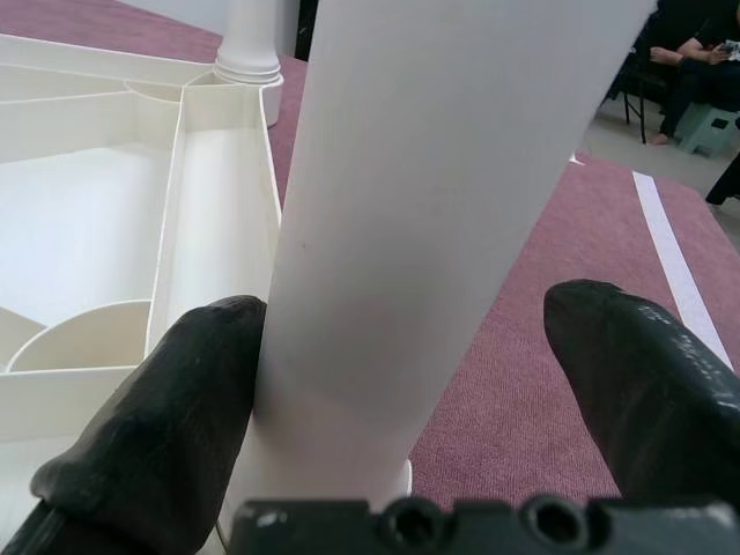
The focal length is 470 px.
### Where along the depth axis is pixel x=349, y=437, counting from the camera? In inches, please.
3.4in.

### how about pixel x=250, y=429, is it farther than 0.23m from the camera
No.

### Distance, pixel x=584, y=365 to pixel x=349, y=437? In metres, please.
0.045m.

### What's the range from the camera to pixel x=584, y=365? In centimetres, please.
8.6cm.

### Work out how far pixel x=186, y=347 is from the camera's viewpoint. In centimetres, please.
7.3cm.

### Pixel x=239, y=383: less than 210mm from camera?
Yes.

